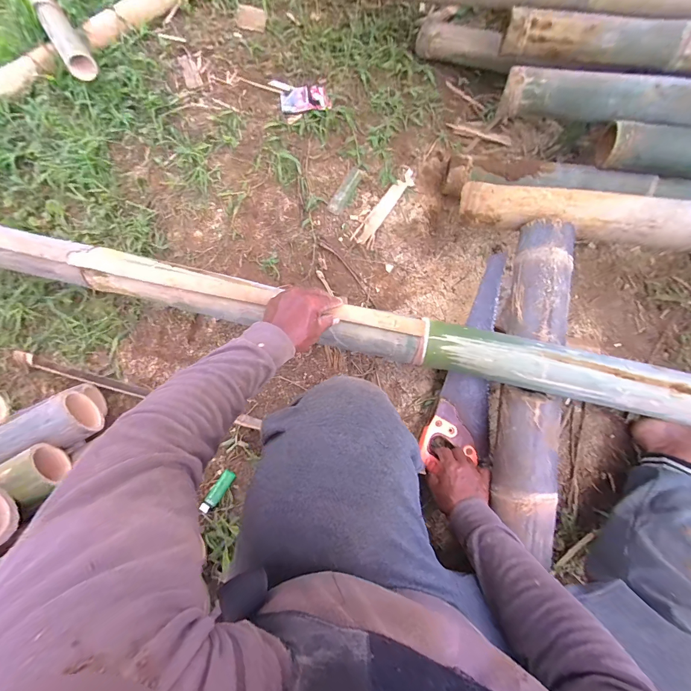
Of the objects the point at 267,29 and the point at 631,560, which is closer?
the point at 631,560

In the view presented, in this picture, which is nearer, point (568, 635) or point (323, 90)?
point (568, 635)

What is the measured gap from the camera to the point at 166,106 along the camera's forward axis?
2.886 feet

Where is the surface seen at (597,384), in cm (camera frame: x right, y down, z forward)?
(37.7, 5.9, 50.6)

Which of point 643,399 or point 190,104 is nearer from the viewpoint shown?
point 643,399

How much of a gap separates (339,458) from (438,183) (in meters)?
0.808

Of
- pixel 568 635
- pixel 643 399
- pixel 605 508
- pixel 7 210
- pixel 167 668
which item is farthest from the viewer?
pixel 7 210

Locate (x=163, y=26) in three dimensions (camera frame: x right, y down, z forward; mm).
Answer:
(-514, -902, 954)

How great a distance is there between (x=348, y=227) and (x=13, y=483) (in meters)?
0.752

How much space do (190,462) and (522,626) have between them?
408 millimetres

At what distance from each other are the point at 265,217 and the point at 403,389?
0.521m

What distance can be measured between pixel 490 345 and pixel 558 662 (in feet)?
1.206

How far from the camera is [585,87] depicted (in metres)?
0.776

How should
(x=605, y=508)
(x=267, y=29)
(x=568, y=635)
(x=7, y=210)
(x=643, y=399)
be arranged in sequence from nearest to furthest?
1. (x=568, y=635)
2. (x=643, y=399)
3. (x=605, y=508)
4. (x=7, y=210)
5. (x=267, y=29)

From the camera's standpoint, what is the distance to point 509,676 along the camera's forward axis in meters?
0.238

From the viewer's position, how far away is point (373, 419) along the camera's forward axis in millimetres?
283

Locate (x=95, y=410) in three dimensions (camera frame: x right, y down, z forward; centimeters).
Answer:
(-42.5, 11.1, 57.4)

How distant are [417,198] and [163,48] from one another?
841 millimetres

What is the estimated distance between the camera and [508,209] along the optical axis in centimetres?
66.8

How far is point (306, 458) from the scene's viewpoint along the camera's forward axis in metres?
0.275

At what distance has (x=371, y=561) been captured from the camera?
1.004 ft

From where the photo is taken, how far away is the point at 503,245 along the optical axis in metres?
0.822

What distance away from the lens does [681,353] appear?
2.473 ft
